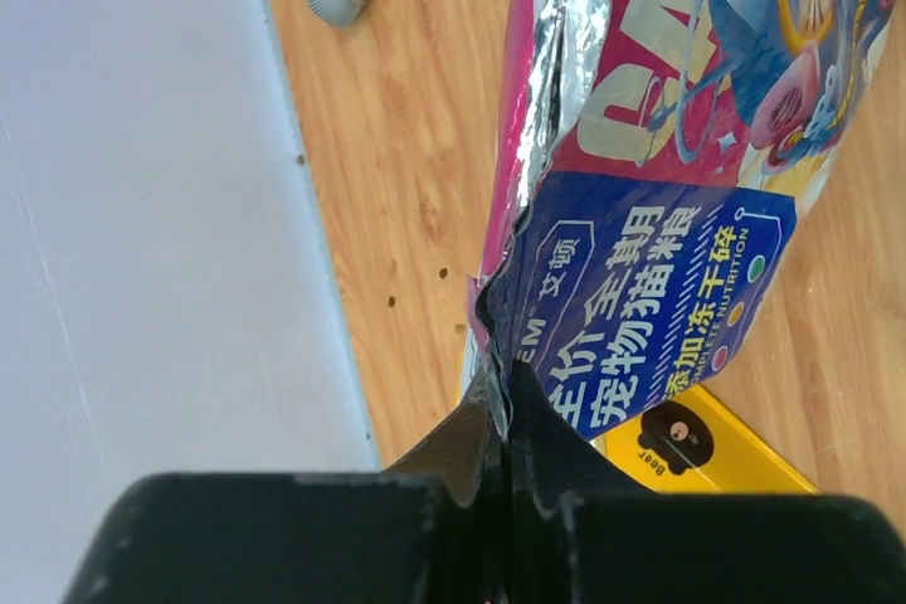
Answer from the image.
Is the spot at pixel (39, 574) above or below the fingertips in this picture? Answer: In the picture, the spot at pixel (39, 574) is below the fingertips.
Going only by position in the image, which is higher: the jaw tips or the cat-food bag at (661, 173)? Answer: In the image, the cat-food bag at (661, 173) appears higher than the jaw tips.
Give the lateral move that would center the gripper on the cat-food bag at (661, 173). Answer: For the cat-food bag: 1.5 inches right.
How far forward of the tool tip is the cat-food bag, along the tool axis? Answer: Something like 1.3 inches.
